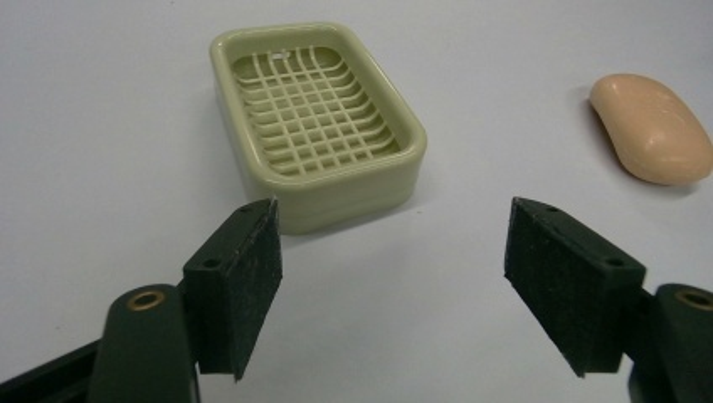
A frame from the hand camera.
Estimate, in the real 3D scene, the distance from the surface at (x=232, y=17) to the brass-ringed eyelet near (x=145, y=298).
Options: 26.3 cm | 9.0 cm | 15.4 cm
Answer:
26.3 cm
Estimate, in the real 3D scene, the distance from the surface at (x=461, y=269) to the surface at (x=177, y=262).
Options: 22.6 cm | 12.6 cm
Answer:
12.6 cm
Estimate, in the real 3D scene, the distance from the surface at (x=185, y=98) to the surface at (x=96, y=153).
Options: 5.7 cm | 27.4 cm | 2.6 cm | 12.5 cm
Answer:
5.7 cm
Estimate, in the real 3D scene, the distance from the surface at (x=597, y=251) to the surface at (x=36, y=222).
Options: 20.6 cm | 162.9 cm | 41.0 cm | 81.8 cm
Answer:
20.6 cm
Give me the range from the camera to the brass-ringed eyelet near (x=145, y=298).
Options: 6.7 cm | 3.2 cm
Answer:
6.7 cm
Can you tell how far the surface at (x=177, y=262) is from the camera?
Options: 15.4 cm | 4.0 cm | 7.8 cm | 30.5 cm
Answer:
15.4 cm
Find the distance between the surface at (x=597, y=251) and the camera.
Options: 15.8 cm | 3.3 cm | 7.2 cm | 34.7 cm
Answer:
7.2 cm
